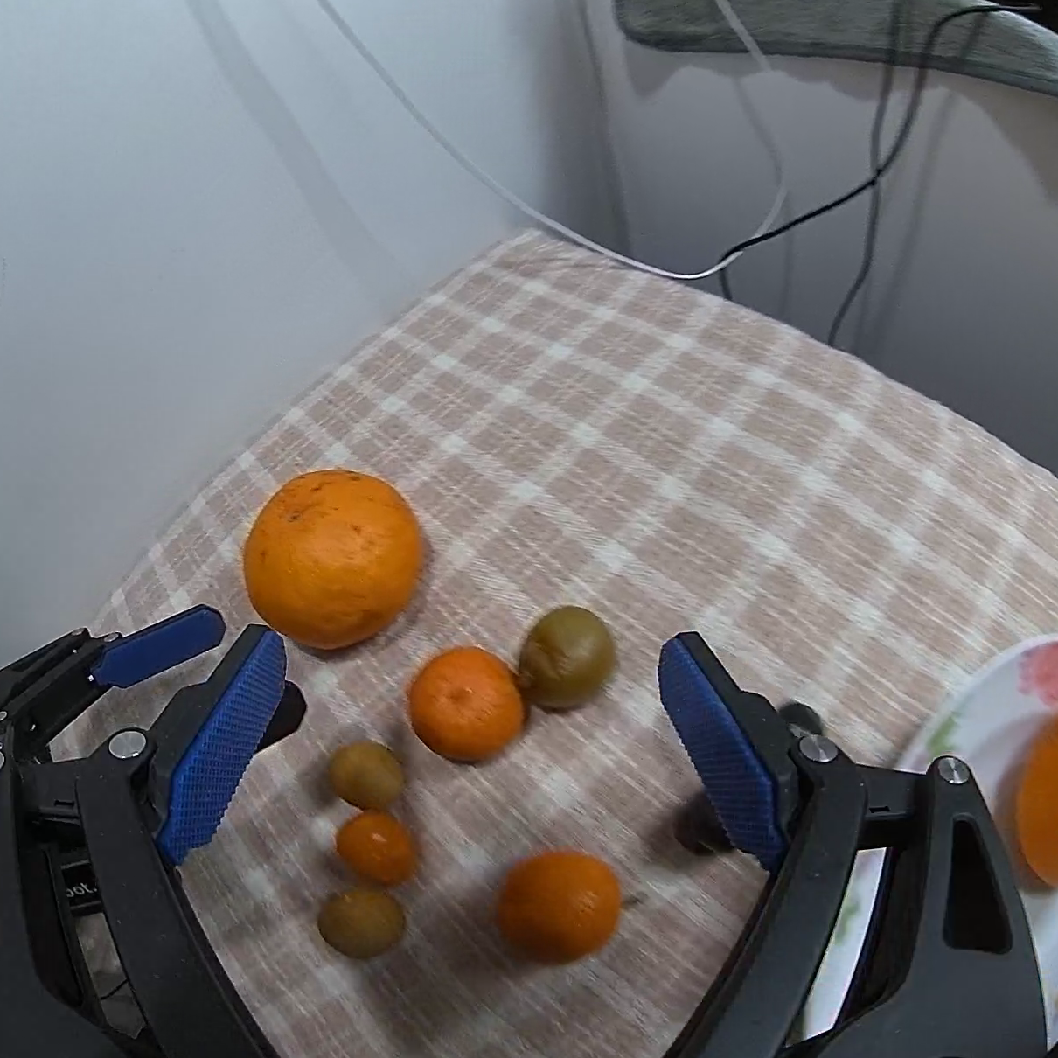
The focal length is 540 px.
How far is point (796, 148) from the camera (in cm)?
26.4
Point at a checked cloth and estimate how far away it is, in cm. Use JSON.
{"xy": [684, 464], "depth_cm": 21.5}
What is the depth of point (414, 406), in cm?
28.2
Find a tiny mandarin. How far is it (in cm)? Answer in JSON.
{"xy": [375, 846], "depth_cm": 14.5}
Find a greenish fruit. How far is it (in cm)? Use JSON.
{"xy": [567, 657], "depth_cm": 16.1}
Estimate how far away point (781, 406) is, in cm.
21.3
